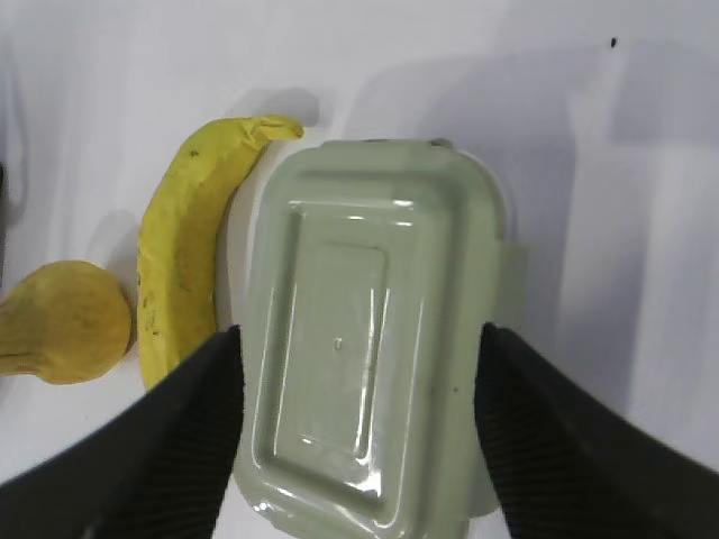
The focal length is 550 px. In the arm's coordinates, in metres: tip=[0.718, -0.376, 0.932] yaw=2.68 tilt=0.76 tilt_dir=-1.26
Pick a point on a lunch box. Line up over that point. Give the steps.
Lunch box: at (371, 271)
Going straight down, the gripper lands at: (449, 345)
Gap right in the image ~ -0.027 m
Gap up in the image ~ 0.023 m
Image right, in the arm's axes = (cos(yaw), sin(yaw)) = (cos(2.68), sin(2.68)) = (-0.895, 0.445)
Image up, in the arm's axes = (-sin(yaw), cos(yaw)) = (-0.445, -0.895)
Move = gap right * image right + gap up * image up = -0.027 * (-0.895, 0.445) + 0.023 * (-0.445, -0.895) = (0.014, -0.033) m
Goal = tip + move = (0.718, -0.376) + (0.014, -0.033) = (0.732, -0.409) m
Length of the move = sqrt(0.014**2 + (-0.033)**2) = 0.036 m
Lined up before moving (within 0.02 m)? 0.036 >= 0.02, so no
